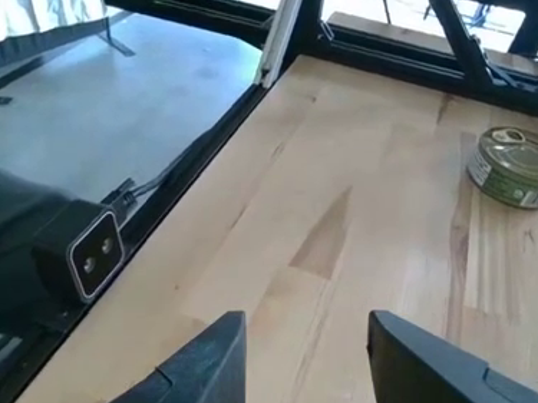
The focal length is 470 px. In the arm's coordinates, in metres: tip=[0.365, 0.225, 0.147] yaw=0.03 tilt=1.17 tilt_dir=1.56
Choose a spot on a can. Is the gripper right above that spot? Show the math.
Can: pixel (521, 168)
Spot straight below the gripper: below the picture
Error right in the picture ≈ 0.215 m
Error up in the picture ≈ 0.275 m
Picture right, in the arm's axes = (cos(yaw), sin(yaw)) = (cos(0.03), sin(0.03)) = (1.000, 0.030)
Picture up, in the arm's axes = (-sin(yaw), cos(yaw)) = (-0.030, 1.000)
Move = error right · picture right + error up · picture up = 0.215 · (1.000, 0.030) + 0.275 · (-0.030, 1.000) = (0.207, 0.281) m
Goal = tip + move = (0.365, 0.225) + (0.207, 0.281) = (0.572, 0.506) m
Length of the move = √(0.207² + 0.281²) = 0.349 m
Lined up (within 0.02 m)? 0.349 ≥ 0.02, so no
